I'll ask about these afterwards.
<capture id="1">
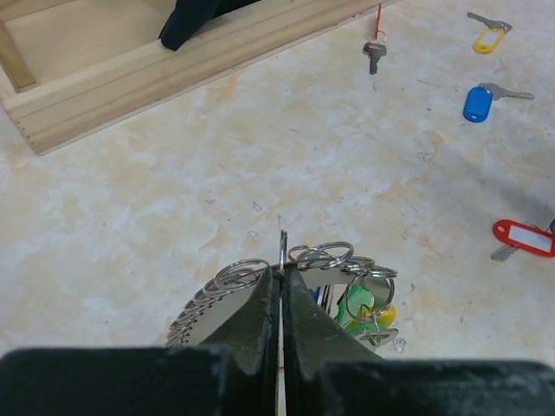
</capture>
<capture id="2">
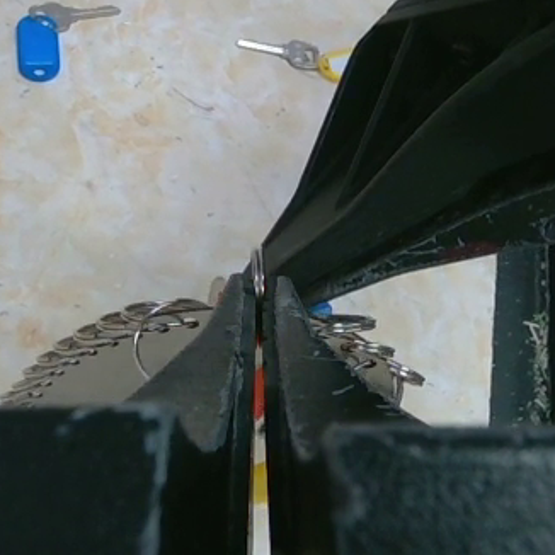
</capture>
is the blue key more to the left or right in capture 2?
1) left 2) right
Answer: 1
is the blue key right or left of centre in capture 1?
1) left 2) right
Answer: 2
